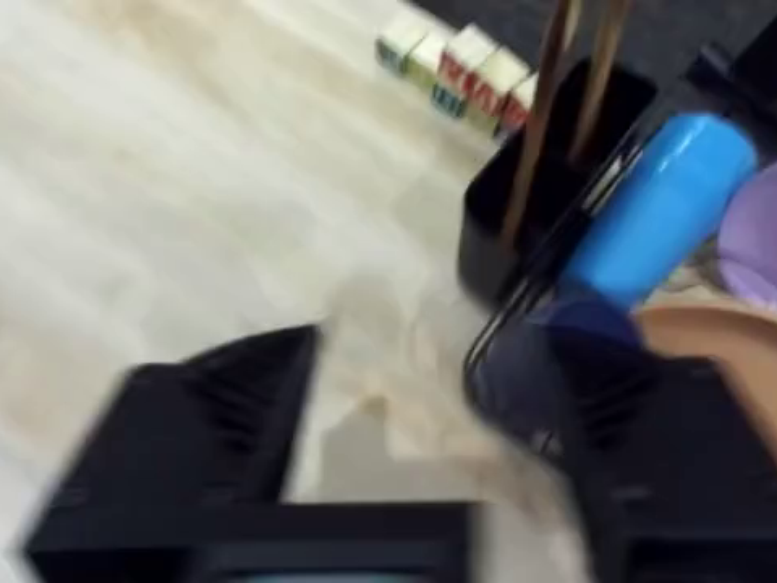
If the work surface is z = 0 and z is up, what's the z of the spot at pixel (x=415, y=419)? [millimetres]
About 0 mm
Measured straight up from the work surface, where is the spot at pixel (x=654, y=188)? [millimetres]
About 82 mm
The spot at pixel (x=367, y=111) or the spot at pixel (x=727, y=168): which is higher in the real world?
The spot at pixel (x=727, y=168)
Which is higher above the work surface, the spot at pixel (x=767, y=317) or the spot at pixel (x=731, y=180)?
The spot at pixel (x=767, y=317)
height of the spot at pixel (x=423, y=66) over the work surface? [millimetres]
About 28 mm
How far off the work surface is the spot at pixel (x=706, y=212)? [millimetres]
About 84 mm
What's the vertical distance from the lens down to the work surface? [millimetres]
About 423 mm
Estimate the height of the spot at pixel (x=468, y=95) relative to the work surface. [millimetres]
About 33 mm
